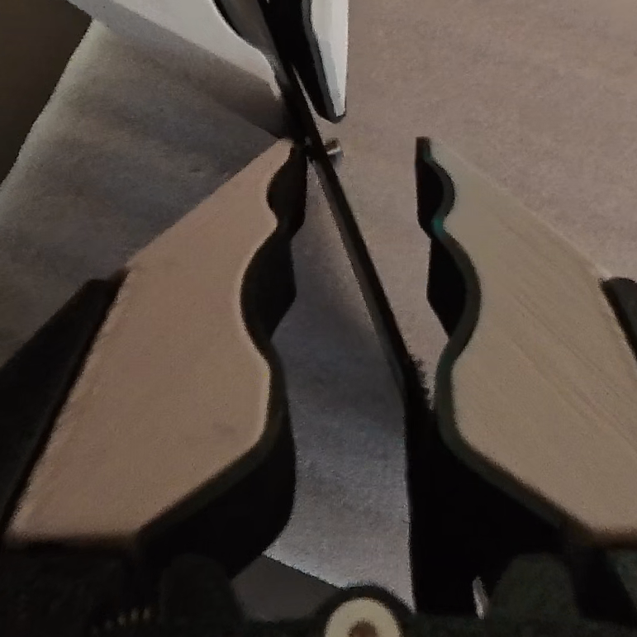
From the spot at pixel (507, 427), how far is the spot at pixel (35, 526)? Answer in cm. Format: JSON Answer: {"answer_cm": 5}
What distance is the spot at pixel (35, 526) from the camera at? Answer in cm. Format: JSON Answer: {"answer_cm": 7}
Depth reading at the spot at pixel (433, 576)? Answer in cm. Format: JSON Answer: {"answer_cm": 25}
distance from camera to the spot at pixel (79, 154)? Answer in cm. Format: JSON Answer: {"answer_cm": 28}
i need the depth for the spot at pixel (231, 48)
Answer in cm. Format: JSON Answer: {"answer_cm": 12}
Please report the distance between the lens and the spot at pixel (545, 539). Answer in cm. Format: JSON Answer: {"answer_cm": 7}
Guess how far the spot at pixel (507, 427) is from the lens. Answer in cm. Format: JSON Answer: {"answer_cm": 7}
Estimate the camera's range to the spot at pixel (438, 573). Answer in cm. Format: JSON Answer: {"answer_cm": 25}
